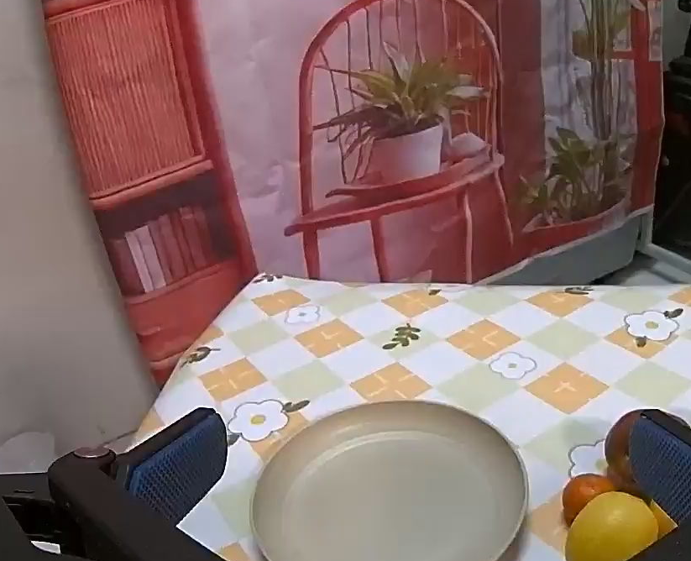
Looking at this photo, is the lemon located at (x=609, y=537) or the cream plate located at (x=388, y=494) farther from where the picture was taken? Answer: cream plate
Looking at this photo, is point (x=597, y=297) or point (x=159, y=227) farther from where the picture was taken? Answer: point (x=159, y=227)
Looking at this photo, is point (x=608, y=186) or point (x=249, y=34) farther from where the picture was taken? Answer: point (x=608, y=186)
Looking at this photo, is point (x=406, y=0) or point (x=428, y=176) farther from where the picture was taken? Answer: point (x=428, y=176)
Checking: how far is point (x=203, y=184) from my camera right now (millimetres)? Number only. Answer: 920
